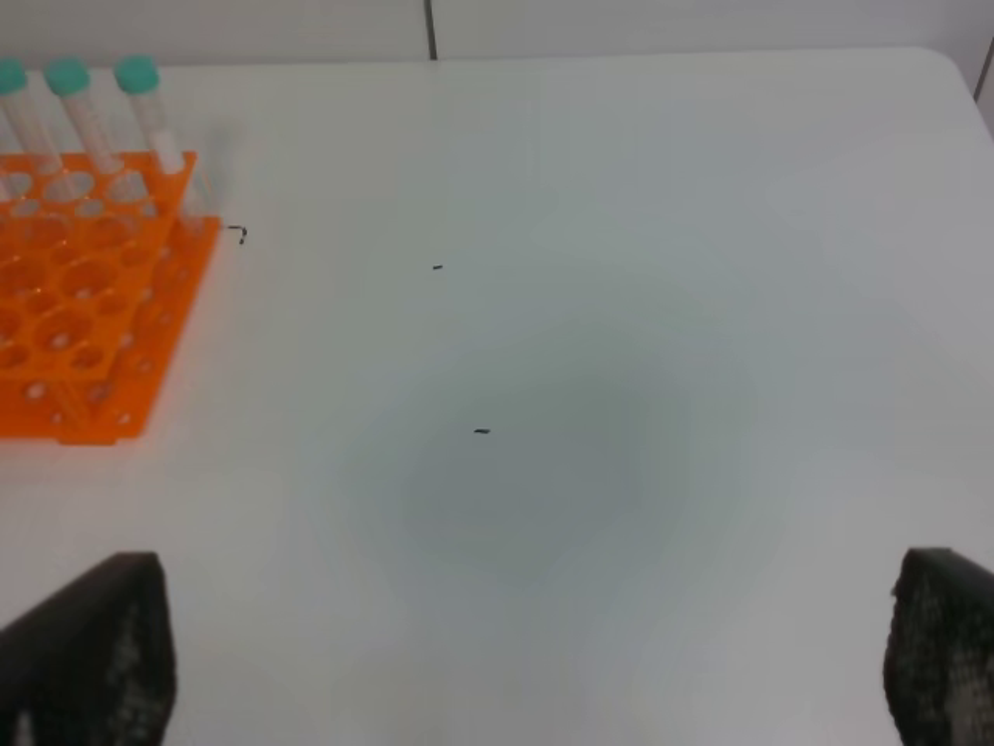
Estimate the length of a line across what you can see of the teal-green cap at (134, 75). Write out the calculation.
Real size ≈ 2.1 cm
Edges: (117, 81), (155, 68)
Size in pixels = √((155 - 117)² + (81 - 68)²) = 40 px
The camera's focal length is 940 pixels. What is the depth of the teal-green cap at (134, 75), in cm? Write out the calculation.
Depth = focal length · real size / size in pixels = 940 · 2.1 / 40 = 49.4 cm
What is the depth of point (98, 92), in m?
0.694
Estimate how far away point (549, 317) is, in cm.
52.3
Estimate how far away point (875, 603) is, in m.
0.402
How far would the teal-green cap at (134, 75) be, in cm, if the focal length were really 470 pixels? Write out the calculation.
Depth = focal length · real size / size in pixels = 470 · 2.1 / 40 = 24.7 cm
